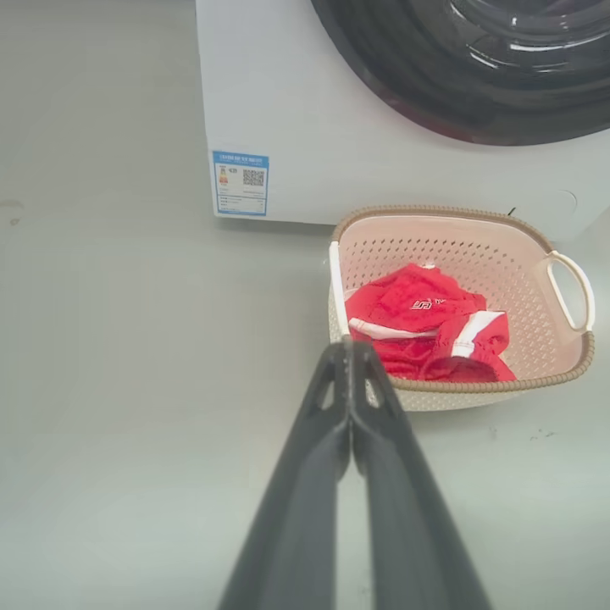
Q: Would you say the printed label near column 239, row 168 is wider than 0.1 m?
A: No
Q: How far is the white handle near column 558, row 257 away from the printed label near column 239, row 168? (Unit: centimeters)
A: 40.7 cm
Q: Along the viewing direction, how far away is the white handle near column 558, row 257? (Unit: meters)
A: 0.508 m
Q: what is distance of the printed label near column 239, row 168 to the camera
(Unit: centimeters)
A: 50.7 cm
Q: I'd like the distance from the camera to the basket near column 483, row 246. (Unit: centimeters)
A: 56.2 cm
